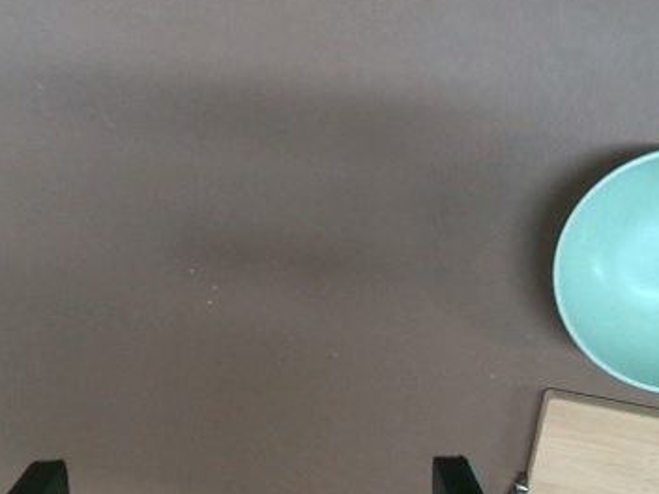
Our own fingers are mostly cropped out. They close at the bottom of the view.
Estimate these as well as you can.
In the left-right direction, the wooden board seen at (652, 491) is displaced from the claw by 22.9 cm right.
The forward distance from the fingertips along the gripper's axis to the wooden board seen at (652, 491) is 25.9 cm.
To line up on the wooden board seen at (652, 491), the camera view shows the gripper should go down.
